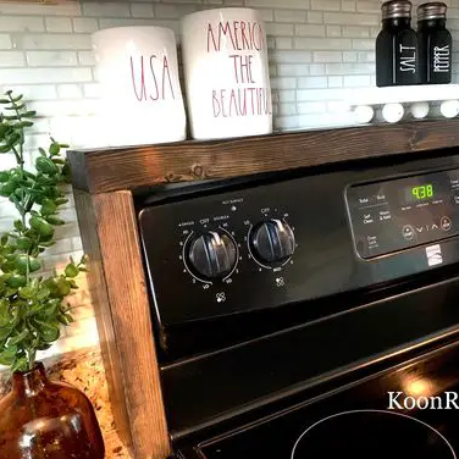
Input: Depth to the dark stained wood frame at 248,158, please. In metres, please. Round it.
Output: 0.90 metres.
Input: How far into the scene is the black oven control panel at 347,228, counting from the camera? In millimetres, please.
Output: Maybe 990 millimetres.
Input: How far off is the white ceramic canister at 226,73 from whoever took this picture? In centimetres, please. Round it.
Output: Approximately 92 centimetres.
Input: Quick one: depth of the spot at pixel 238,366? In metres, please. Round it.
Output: That's 0.94 metres.
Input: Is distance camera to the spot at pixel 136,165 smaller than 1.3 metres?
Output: Yes
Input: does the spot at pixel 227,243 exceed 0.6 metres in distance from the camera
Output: Yes
